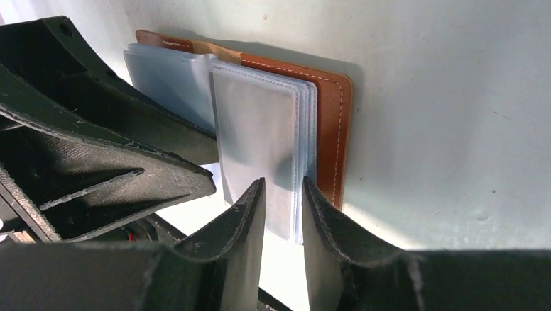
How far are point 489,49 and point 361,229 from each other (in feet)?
0.20

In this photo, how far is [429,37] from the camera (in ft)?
0.30

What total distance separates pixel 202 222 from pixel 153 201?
0.400ft

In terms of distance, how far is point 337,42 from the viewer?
0.373ft

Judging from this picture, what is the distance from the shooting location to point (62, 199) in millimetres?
146

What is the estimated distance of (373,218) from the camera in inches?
5.40

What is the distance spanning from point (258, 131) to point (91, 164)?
81 millimetres

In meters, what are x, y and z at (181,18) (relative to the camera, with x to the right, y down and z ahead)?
(-0.054, -0.078, 0.175)

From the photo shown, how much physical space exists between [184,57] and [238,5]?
45 mm

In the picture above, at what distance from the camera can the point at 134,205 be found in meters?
0.16

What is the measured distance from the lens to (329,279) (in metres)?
0.06

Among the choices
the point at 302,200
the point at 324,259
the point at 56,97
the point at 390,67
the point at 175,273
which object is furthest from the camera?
the point at 56,97

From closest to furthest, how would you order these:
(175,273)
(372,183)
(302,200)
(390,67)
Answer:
(175,273), (390,67), (372,183), (302,200)

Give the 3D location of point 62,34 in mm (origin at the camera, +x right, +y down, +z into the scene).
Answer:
(-117, -67, 170)

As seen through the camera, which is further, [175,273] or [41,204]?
[41,204]

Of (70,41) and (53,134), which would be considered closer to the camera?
(53,134)

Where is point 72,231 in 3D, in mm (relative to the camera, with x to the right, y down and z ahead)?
(-102, 38, 157)

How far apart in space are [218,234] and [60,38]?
158 mm

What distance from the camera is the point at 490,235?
0.10m

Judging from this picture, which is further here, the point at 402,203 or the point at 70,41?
the point at 70,41

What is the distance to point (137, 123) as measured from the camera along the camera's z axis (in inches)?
7.19

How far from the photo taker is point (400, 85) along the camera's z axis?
4.09 inches

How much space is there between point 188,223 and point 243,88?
0.659ft
